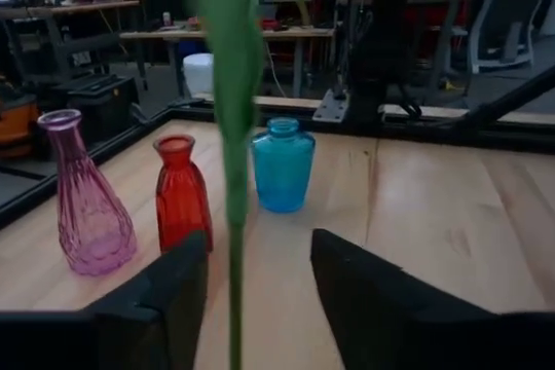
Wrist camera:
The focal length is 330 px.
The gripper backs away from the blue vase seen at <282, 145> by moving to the left.
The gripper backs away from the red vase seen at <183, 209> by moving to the right.
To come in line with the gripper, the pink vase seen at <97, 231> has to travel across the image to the right.
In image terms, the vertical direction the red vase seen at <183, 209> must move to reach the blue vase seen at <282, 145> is up.
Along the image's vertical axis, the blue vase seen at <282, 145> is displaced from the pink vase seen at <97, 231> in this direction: up.
